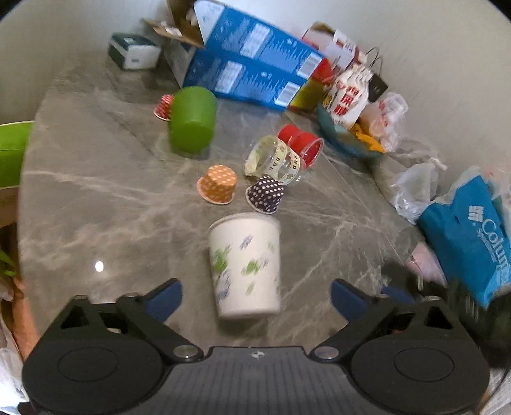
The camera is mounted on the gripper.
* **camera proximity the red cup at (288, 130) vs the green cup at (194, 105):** green cup
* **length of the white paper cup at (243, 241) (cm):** 8
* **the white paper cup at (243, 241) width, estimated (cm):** 6
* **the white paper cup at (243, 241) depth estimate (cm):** 19
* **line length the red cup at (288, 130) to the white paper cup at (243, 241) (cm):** 29
